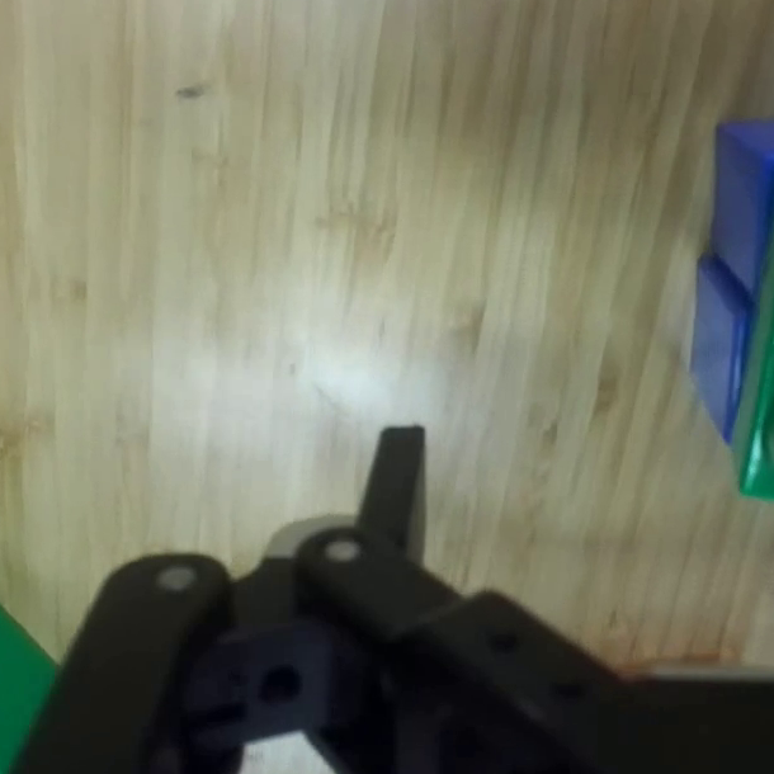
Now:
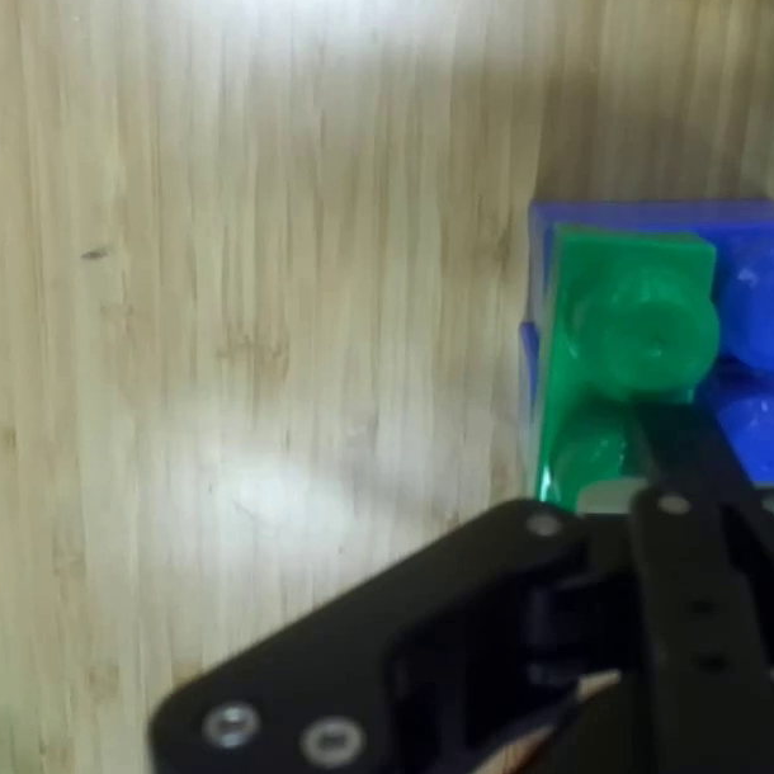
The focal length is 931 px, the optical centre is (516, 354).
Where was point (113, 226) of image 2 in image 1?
[215, 61]
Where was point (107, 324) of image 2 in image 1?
[197, 174]
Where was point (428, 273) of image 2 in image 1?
[561, 153]
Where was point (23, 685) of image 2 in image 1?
[73, 556]
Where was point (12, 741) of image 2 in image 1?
[57, 612]
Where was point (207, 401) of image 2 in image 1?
[299, 273]
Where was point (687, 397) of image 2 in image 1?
moved
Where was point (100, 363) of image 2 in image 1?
[186, 218]
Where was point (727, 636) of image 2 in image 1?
on the gripper
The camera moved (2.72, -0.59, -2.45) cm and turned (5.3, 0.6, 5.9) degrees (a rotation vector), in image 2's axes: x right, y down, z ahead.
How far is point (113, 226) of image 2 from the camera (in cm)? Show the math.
Match in image 1: (215, 61)
Lens distortion: small
With the camera's turn undone = (215, 61) rotated by (-5.3, -0.6, -5.9) degrees = (188, 184)
Parallax in x = 188 − 113 = 75 px
Pixels from centre = 188 − 516 = -328 px
Depth = (focal length × move right − pixels from centre × move ahead) ÷ parallax = (931 × 2.72 − (-328) × (-2.45)) ÷ 75 = (2532.32 − 803.6) ÷ 75 = 1728.72 ÷ 75 = 23.0 cm
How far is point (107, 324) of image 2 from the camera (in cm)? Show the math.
Match in image 1: (197, 174)
Lens distortion: small
With the camera's turn undone = (197, 174) rotated by (-5.3, -0.6, -5.9) degrees = (178, 295)
Parallax in x = 178 − 107 = 71 px
Pixels from centre = 178 − 516 = -338 px
Depth = (focal length × move right − pixels from centre × move ahead) ÷ parallax = (931 × 2.72 − (-338) × (-2.45)) ÷ 71 = (2532.32 − 828.1) ÷ 71 = 1704.22 ÷ 71 = 24.0 cm
